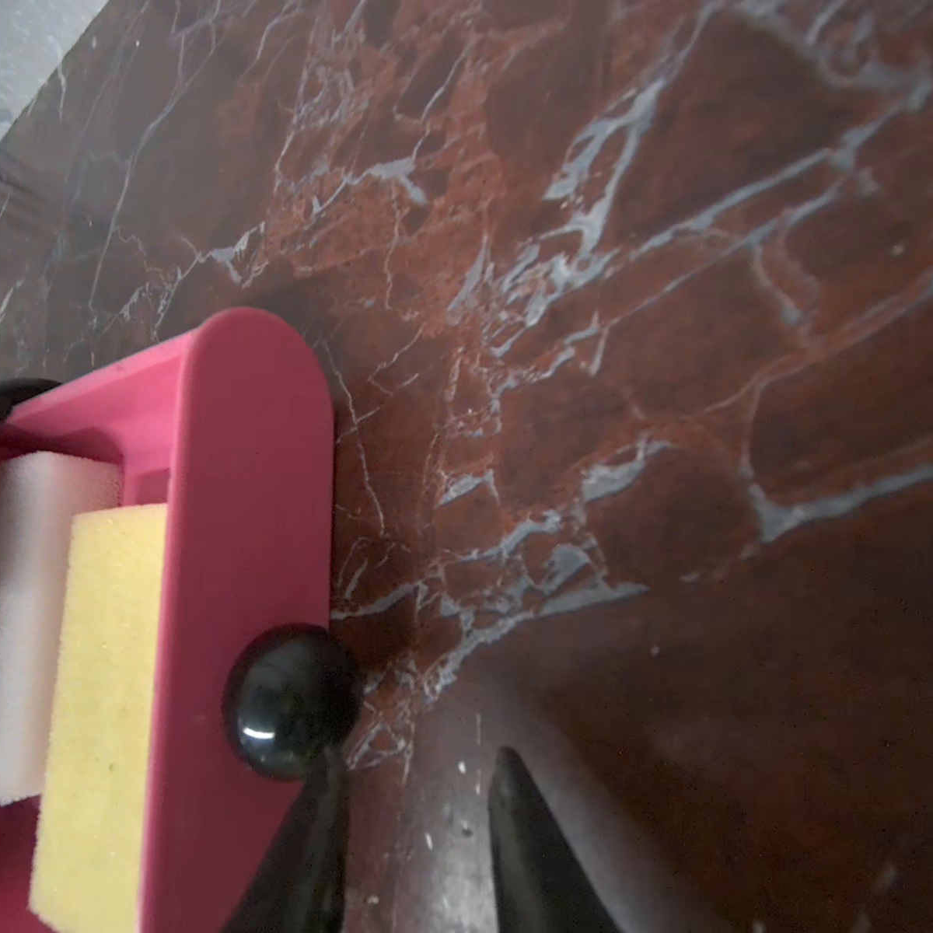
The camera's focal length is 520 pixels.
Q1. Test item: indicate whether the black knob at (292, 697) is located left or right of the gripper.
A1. left

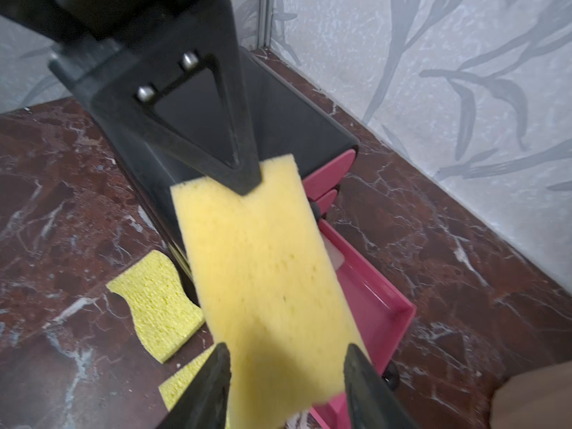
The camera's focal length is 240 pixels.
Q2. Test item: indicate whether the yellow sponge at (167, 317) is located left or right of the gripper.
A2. left

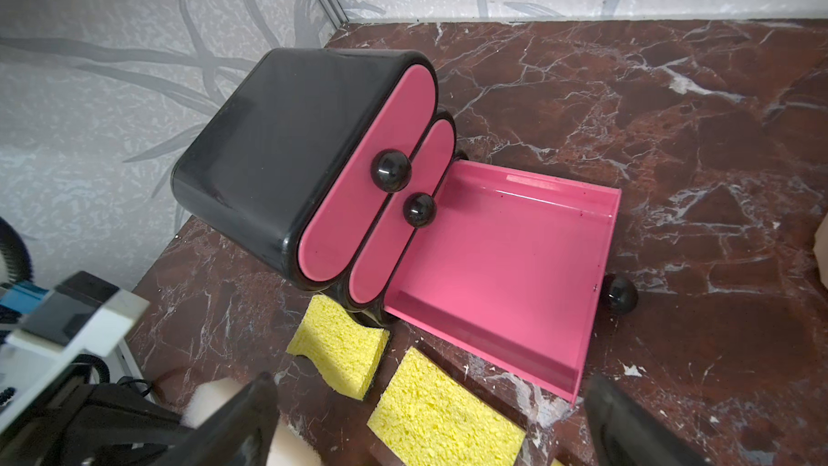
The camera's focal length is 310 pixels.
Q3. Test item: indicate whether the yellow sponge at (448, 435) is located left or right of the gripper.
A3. right

